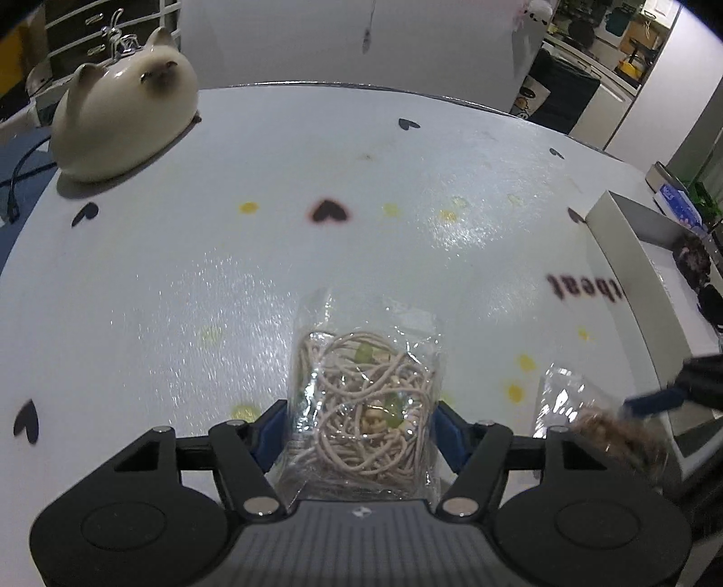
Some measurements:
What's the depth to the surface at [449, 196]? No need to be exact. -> Roughly 28 centimetres
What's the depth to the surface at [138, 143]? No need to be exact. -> Roughly 22 centimetres
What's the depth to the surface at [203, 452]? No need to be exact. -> Roughly 9 centimetres
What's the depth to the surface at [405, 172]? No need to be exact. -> Roughly 29 centimetres
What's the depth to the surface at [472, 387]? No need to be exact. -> Roughly 20 centimetres
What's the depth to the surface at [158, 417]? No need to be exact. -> Roughly 15 centimetres
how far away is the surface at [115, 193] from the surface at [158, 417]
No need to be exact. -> Roughly 21 centimetres
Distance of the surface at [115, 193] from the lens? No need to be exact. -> Roughly 22 centimetres
